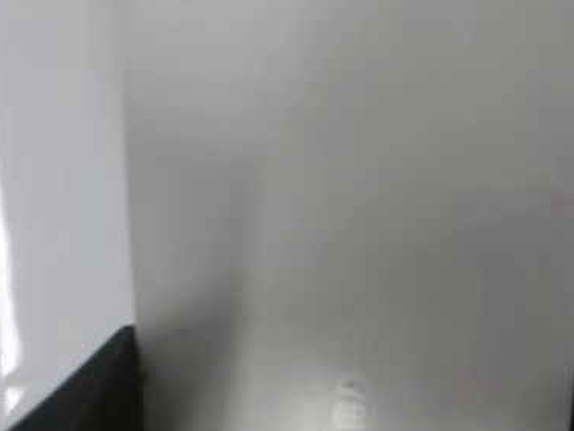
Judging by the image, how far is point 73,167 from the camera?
0.176m

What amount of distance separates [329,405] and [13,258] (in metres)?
0.111

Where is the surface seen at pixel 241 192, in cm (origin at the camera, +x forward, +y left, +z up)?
(10.0, 0.6, 0.3)

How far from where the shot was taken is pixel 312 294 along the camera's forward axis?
10.2 centimetres

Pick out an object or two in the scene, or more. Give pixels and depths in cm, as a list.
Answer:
- eraser (363,244): 9.9 cm

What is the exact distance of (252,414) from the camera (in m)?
0.108

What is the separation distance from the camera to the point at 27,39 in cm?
16.6

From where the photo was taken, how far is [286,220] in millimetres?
100

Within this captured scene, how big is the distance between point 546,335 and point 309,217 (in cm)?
3.5

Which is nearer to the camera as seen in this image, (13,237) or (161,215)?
(161,215)

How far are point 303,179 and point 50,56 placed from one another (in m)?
0.090

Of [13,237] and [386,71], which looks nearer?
[386,71]

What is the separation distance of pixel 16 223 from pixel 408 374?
0.381 feet

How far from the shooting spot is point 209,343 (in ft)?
0.348

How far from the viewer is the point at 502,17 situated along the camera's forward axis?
89mm

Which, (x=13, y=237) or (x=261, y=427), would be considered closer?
(x=261, y=427)

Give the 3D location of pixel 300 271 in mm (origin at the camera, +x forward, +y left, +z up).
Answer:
(101, -2, -7)

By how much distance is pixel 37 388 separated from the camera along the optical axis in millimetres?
204
